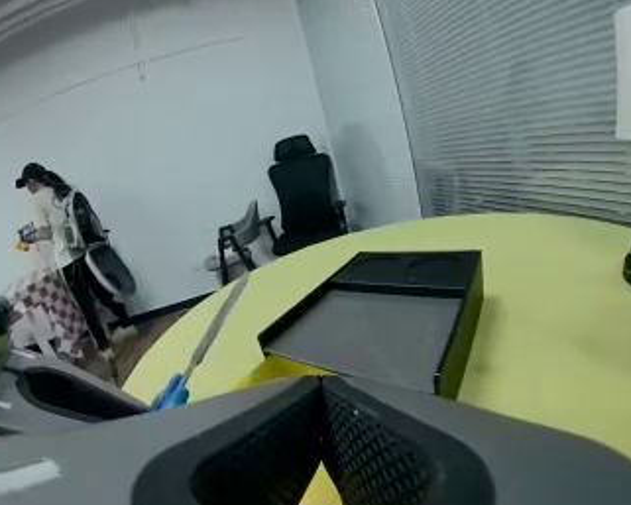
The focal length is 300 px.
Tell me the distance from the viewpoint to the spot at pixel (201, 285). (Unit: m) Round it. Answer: It's about 2.51m away.
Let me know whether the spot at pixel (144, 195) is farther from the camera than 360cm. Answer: No.
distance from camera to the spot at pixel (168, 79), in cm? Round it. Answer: 200cm or so.
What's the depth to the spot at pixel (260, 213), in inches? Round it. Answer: Around 96in.
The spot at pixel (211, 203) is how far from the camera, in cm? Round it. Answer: 235cm from the camera.
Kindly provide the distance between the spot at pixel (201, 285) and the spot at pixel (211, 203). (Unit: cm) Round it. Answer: approx 73cm
